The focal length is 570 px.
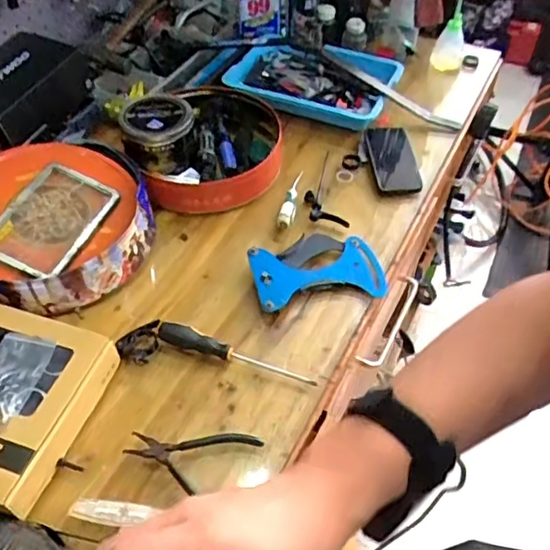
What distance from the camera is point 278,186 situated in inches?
39.89

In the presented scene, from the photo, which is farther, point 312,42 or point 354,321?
point 312,42

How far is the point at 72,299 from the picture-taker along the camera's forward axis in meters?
0.81

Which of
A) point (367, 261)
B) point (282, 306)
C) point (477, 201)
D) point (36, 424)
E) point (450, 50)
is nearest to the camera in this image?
point (36, 424)

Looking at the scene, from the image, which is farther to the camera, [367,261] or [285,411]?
[367,261]

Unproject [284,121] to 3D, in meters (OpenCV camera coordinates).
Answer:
(0.018, -0.289, 1.070)

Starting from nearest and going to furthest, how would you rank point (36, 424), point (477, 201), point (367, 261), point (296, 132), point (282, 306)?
point (36, 424)
point (282, 306)
point (367, 261)
point (296, 132)
point (477, 201)

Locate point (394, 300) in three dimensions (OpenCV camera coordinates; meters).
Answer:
(0.223, 0.047, 1.064)

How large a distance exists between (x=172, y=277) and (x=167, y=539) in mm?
625

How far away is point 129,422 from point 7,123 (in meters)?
0.56

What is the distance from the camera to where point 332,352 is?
78.4cm

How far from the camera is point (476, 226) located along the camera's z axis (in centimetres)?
217.3

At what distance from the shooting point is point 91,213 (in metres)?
0.86

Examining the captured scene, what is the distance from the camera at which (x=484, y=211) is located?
246.3 cm

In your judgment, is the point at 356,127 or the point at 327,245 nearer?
the point at 327,245

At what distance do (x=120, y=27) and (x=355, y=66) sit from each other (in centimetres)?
49.0

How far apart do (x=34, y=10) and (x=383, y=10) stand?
0.65 meters

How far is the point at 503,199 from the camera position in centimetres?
238.7

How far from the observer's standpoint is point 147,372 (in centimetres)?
76.3

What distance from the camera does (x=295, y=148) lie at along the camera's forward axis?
107.6 cm

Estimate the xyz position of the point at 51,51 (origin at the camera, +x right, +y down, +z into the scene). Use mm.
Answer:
(-389, -389, 987)

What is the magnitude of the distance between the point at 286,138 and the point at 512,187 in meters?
1.62

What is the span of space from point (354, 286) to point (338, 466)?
1.780 feet
